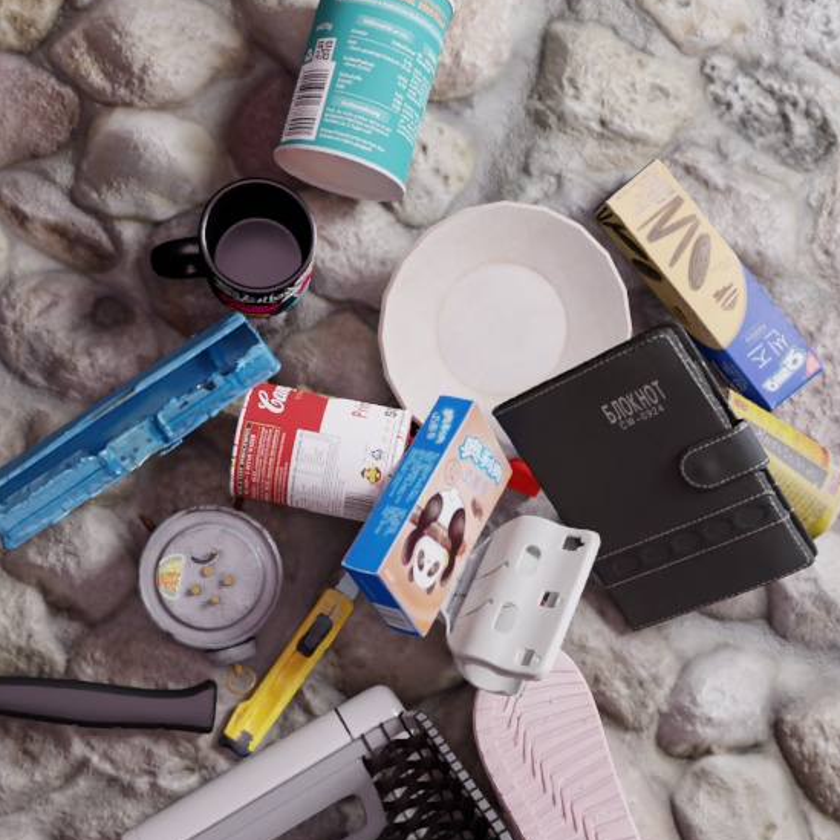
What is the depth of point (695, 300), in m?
1.050
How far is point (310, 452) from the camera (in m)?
0.977
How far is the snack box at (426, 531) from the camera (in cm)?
99.3
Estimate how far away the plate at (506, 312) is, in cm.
104.9
